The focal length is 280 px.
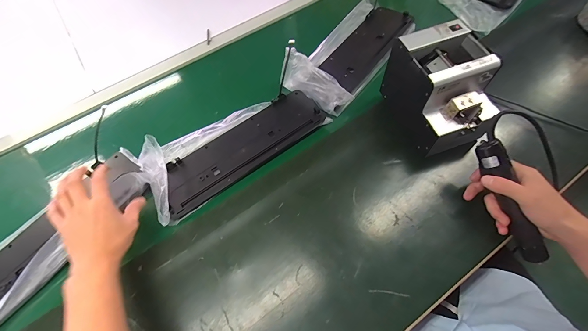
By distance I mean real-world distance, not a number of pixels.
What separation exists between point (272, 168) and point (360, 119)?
0.680 feet

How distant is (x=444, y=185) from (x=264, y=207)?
331 millimetres

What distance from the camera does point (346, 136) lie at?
1.870ft

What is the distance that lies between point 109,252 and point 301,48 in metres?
1.132

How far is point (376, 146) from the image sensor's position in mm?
567

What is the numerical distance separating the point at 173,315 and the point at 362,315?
0.953 ft

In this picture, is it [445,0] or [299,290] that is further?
[445,0]

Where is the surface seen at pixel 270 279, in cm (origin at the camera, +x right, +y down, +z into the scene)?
(-3.8, 18.5, 45.8)

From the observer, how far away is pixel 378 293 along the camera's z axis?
439 mm

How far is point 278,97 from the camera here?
605 mm

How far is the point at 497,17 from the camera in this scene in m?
0.731

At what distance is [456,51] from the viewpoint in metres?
0.508

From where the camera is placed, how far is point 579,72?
67.6cm

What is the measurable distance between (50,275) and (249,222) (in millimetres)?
347

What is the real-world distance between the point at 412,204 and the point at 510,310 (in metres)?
0.249

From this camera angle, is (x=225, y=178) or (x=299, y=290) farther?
(x=225, y=178)

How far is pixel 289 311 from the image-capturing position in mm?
435

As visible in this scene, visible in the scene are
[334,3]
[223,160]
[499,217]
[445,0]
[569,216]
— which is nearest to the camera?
[569,216]

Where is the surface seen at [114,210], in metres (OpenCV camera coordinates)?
(-0.281, 0.070, 0.443)

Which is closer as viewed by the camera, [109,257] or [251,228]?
[109,257]

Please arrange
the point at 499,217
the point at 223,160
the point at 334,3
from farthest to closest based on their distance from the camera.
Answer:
the point at 334,3 → the point at 223,160 → the point at 499,217

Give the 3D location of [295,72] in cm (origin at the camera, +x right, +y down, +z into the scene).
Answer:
(0.2, -19.6, 59.6)

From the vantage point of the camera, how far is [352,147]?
564mm
